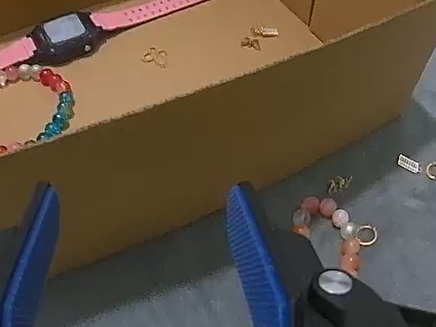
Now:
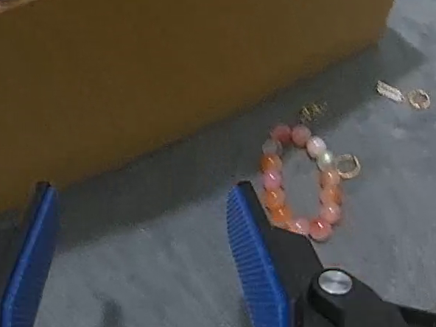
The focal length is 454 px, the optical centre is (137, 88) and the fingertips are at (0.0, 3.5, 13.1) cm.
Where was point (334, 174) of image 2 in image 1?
[354, 243]
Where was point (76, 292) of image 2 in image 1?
out of view
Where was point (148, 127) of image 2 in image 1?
[195, 203]
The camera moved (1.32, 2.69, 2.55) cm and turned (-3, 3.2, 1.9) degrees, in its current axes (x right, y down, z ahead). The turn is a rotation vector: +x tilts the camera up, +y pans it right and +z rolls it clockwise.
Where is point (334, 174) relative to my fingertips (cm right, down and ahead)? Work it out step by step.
Match in image 1: (354, 243)
Lens distortion: too large to triangulate
Estimated depth ≈ 19.7 cm
Right of the camera ≈ 9.3 cm
Down from the camera ≈ 4.1 cm
From the fingertips = (right, down, depth) − fingertips = (9.3, 4.1, 19.7) − (0.0, 3.5, 13.1) = (9.3, 0.6, 6.6) cm
Between the fingers? no
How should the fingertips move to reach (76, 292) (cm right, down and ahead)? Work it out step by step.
Match in image 1: out of view, so can't triangulate
Estimated depth ≈ 16.8 cm
Right of the camera ≈ -2.4 cm
Down from the camera ≈ 8.2 cm
From the fingertips = (right, down, depth) − fingertips = (-2.4, 8.2, 16.8) − (0.0, 3.5, 13.1) = (-2.4, 4.7, 3.7) cm
Between the fingers? no
